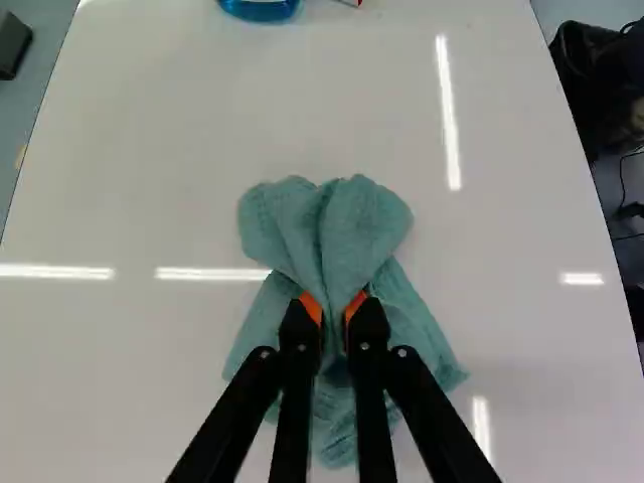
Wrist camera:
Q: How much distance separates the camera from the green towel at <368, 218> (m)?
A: About 0.200 m.
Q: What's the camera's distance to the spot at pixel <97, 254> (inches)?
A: About 8.7 in.
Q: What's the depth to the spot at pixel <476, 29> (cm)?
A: About 28.4 cm.
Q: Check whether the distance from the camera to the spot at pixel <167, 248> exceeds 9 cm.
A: Yes.
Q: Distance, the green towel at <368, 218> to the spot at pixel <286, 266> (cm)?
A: About 7.8 cm.
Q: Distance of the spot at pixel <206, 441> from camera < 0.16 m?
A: Yes.
